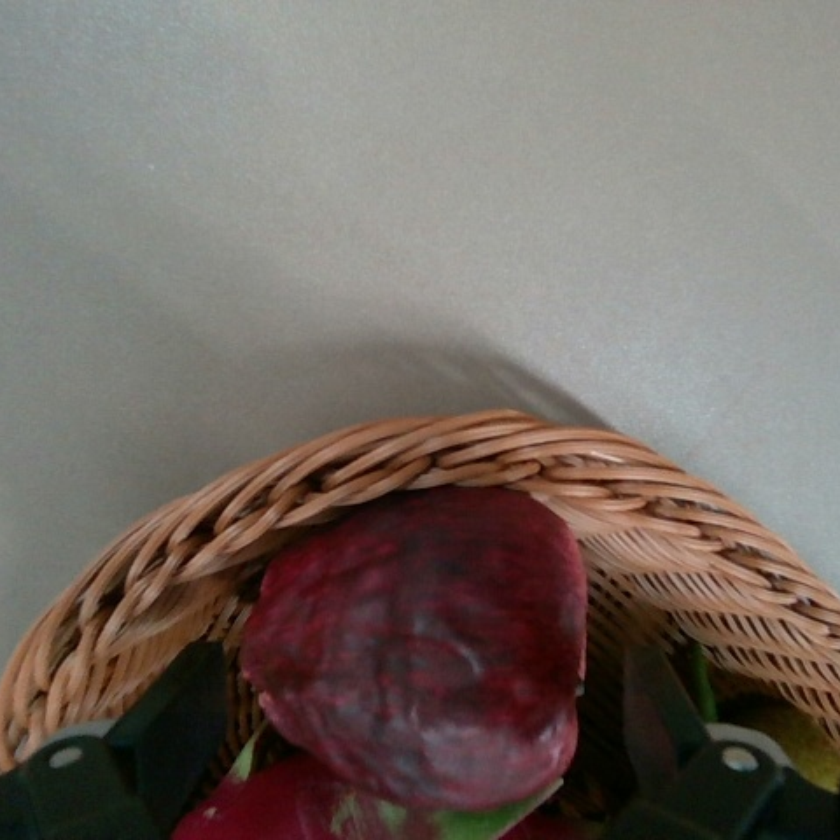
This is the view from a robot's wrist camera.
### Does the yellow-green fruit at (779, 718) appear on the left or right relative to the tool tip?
right

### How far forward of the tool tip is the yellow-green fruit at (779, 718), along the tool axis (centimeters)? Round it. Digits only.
6

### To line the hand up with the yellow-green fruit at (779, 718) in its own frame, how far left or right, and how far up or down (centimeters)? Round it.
right: 12 / down: 4

